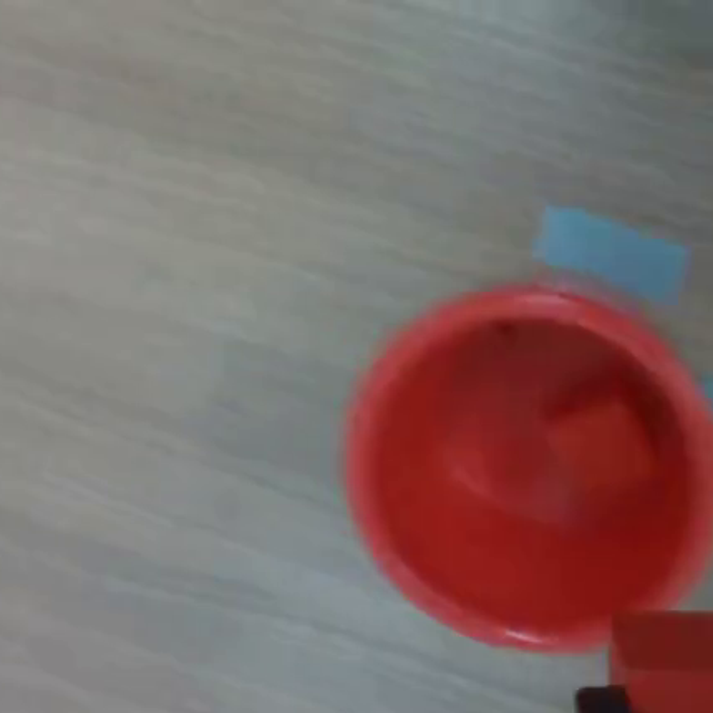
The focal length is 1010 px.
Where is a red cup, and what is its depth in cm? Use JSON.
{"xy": [536, 463], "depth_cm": 32.2}
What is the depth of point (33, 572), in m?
0.369
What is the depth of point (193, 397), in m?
0.340
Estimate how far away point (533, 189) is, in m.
0.304
